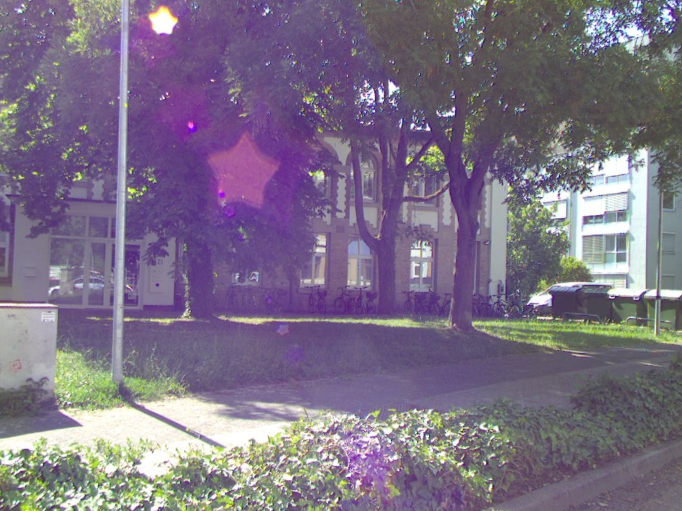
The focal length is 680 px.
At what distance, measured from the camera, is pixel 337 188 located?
28774mm

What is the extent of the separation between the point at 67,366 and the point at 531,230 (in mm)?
40878

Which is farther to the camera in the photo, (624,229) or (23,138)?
(624,229)

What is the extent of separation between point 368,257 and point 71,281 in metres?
12.4

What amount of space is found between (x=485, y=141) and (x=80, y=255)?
1637 cm

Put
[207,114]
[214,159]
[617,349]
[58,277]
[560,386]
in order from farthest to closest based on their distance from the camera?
1. [58,277]
2. [617,349]
3. [207,114]
4. [214,159]
5. [560,386]

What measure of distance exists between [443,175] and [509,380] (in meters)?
5.33

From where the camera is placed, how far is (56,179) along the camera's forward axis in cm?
1970

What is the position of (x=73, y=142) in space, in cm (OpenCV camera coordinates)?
(-653, -266, 1598)

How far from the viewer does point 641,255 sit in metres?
54.4

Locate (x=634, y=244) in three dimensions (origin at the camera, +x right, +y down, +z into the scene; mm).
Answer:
(21814, -770, 54838)

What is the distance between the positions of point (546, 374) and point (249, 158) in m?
5.60

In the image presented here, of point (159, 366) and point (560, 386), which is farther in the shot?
point (560, 386)

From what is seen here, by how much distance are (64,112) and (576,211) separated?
51063mm

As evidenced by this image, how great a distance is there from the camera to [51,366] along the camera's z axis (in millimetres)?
7630

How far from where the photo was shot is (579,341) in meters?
15.6

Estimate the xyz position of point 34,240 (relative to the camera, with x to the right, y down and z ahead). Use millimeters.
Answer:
(-10551, -509, 22315)

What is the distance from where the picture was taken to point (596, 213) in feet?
191

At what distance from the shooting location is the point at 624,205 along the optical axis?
5566 cm

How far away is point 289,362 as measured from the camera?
926 cm

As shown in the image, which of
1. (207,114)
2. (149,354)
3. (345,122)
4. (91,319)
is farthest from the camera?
(91,319)

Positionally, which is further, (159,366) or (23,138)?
(23,138)

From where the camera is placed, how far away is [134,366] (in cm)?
784
